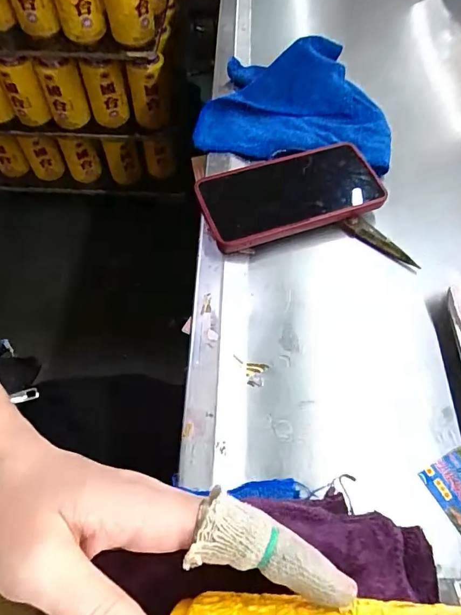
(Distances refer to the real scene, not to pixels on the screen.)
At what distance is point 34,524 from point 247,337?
0.205 m

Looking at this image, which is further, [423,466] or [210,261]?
[210,261]

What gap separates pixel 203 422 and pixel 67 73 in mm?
905

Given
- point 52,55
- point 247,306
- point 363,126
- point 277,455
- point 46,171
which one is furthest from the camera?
point 46,171

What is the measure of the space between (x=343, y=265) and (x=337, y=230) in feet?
0.123

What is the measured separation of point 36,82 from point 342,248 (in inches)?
33.82

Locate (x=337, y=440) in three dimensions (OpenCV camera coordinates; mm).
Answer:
(76, 94, 299)

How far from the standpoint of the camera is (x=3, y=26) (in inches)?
33.16

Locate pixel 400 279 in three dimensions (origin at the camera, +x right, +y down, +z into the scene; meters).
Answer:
(0.151, -0.025, 0.371)

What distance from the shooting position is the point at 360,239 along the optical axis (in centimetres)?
38.8

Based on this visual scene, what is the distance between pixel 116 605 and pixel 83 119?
1.049 metres

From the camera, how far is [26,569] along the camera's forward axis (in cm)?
14.8

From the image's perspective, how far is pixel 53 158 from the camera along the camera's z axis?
3.684ft

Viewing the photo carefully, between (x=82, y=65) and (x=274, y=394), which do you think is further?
(x=82, y=65)

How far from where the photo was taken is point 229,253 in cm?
37.0

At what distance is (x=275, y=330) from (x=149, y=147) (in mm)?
869

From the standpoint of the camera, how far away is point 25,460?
181 millimetres

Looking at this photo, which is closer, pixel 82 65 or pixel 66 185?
pixel 82 65

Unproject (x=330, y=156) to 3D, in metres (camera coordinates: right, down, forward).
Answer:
(0.098, -0.149, 0.409)

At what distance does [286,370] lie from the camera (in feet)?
1.060

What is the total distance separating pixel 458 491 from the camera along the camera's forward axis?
0.286m

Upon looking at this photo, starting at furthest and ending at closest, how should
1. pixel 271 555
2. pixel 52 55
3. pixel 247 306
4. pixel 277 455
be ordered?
pixel 52 55
pixel 247 306
pixel 277 455
pixel 271 555

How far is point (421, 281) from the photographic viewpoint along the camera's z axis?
14.48 inches
